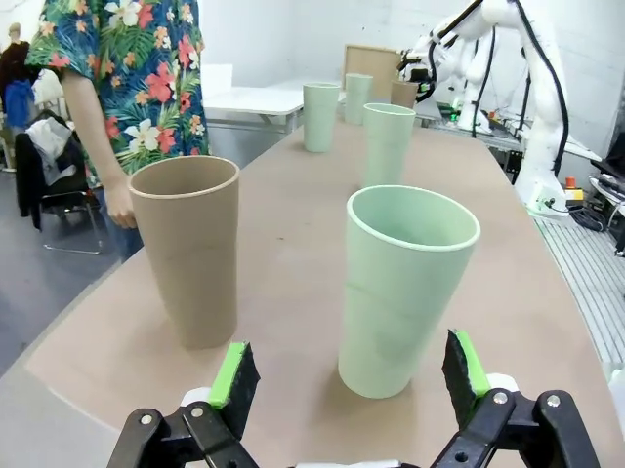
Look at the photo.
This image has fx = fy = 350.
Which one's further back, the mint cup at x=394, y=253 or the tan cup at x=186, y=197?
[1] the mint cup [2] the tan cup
2
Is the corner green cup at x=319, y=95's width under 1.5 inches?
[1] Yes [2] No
2
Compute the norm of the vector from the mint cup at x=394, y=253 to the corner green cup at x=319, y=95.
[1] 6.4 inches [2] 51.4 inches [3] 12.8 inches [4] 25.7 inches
4
